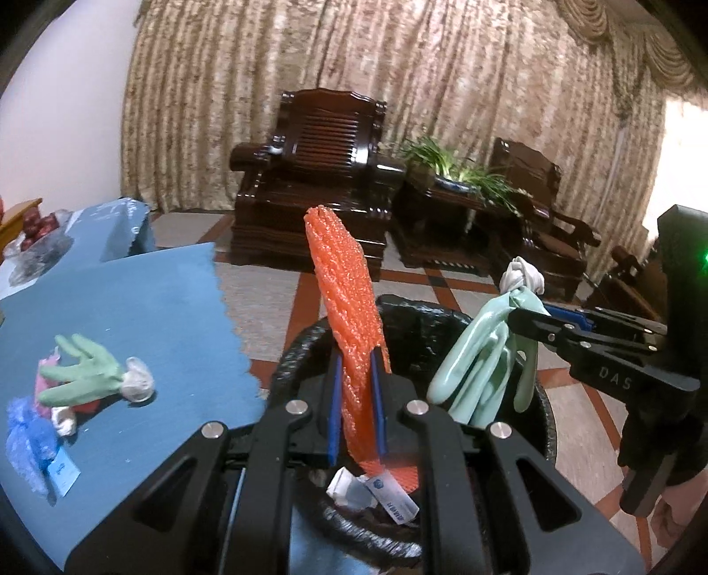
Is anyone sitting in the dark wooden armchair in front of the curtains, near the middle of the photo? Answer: No, that armchair is empty.
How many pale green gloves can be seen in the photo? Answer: There are two pale green gloves.
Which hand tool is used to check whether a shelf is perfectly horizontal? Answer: A spirit level
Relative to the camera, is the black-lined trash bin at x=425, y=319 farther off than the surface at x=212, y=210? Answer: No.
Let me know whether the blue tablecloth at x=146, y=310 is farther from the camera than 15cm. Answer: Yes.
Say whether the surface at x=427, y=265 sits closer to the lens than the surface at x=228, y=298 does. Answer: No.
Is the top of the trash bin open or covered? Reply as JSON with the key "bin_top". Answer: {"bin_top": "open"}
